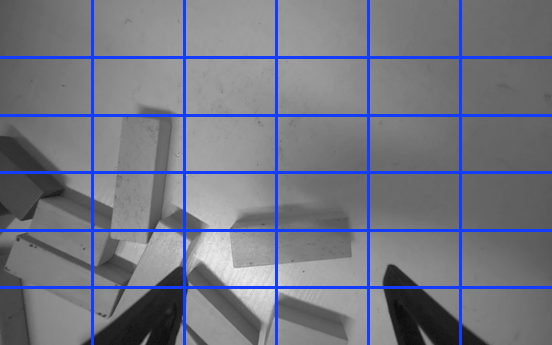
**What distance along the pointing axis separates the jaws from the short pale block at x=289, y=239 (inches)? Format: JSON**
{"estimate_in": 2.0}

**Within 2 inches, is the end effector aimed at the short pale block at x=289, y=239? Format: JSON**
{"estimate": true}

